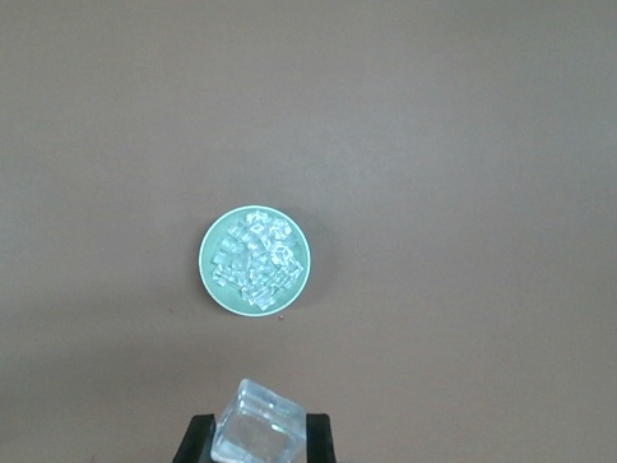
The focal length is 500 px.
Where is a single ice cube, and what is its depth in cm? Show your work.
Position in the image: (260, 431)
Endpoints: (222, 415), (298, 453)
Size in the image = √((298 - 222)² + (453 - 415)²) = 85 px
Real size ≈ 3.0 cm
Distance = focal length × real size / size in the image = 500 × 3.0 / 85 = 17.6 cm
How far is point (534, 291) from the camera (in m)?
0.680
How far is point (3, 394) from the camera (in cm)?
64.1
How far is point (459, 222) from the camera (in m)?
0.664
